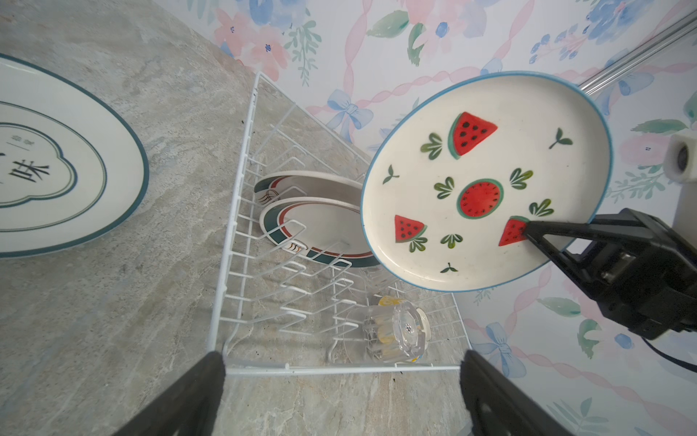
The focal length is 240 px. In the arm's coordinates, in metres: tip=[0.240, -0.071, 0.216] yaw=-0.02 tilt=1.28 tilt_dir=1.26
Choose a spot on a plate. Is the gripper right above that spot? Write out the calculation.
Plate: at (499, 155)
Going straight down, the gripper lands at: (170, 410)
Gap right in the image ≈ 0.114 m
Gap up in the image ≈ 0.157 m
Image right, in the arm's axes = (cos(yaw), sin(yaw)) = (cos(-0.02), sin(-0.02)) = (1.000, -0.020)
Image up, in the arm's axes = (-sin(yaw), cos(yaw)) = (0.020, 1.000)
Move = gap right × image right + gap up × image up = 0.114 × (1.000, -0.020) + 0.157 × (0.020, 1.000) = (0.117, 0.155) m
Target = tip + move = (0.240, -0.071) + (0.117, 0.155) = (0.357, 0.084) m
Distance to move = √(0.117² + 0.155²) = 0.194 m
Lined up (within 0.02 m)? 0.194 ≥ 0.02, so no
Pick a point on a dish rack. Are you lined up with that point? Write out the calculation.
Dish rack: at (284, 302)
Going straight down, the gripper lands at: (170, 410)
Gap right in the image ≈ 0.095 m
Gap up in the image ≈ 0.119 m
Image right, in the arm's axes = (cos(yaw), sin(yaw)) = (cos(-0.02), sin(-0.02)) = (1.000, -0.020)
Image up, in the arm's axes = (-sin(yaw), cos(yaw)) = (0.020, 1.000)
Move = gap right × image right + gap up × image up = 0.095 × (1.000, -0.020) + 0.119 × (0.020, 1.000) = (0.097, 0.117) m
Target = tip + move = (0.240, -0.071) + (0.097, 0.117) = (0.337, 0.046) m
Distance to move = √(0.097² + 0.117²) = 0.152 m
Lined up (within 0.02 m)? 0.152 ≥ 0.02, so no
